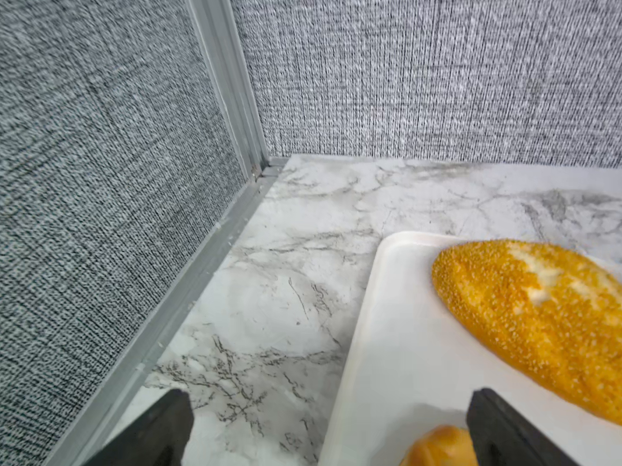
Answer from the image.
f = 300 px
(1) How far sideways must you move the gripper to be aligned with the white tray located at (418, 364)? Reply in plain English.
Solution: Just about 7.4 cm right.
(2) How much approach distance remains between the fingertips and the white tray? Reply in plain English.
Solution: 10.1 cm from the fingertips.
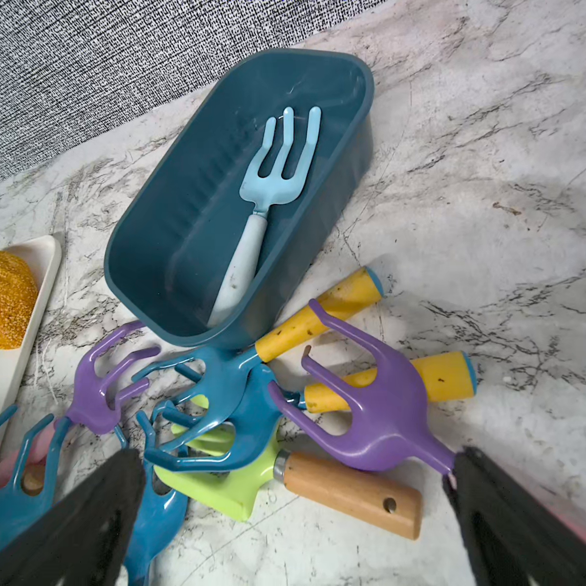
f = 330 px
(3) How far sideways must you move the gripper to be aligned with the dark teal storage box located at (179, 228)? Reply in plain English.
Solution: Just about 11.9 cm left.
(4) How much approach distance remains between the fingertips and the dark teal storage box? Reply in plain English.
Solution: 25.3 cm from the fingertips.
